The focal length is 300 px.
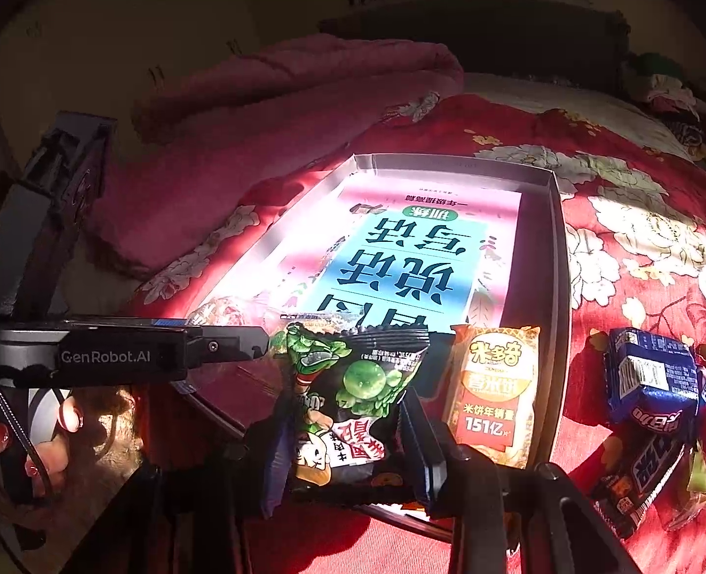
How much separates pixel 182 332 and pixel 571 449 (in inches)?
7.14

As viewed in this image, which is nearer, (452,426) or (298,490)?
(298,490)

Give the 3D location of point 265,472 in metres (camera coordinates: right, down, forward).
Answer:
(-0.024, 0.049, 0.067)

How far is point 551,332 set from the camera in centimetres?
14.8

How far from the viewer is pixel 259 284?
0.246 meters

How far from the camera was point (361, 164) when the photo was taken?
33.5 centimetres

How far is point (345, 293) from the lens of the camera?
215mm

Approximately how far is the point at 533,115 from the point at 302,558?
2.488 ft

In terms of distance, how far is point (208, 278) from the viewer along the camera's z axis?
28.6 cm

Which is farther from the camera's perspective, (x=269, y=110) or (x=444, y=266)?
(x=269, y=110)

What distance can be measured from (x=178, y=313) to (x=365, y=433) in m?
0.245

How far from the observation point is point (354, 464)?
3.57 inches

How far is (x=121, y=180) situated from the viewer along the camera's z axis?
0.999 feet

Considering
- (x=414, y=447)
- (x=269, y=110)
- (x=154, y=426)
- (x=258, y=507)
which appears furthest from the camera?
(x=269, y=110)

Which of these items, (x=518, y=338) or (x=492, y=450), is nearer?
(x=492, y=450)

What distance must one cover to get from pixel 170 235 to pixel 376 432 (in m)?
0.360

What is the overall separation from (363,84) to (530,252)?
60.2 centimetres

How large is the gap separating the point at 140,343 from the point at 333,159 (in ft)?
1.295

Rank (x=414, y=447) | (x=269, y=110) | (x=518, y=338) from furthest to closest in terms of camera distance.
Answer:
(x=269, y=110), (x=518, y=338), (x=414, y=447)

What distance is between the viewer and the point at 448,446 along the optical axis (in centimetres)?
7.8

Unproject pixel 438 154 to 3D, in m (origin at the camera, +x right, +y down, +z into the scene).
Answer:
(0.112, -0.176, 0.358)

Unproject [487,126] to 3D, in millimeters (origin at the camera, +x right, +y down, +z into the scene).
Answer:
(225, -276, 421)

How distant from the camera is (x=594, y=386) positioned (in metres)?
0.120
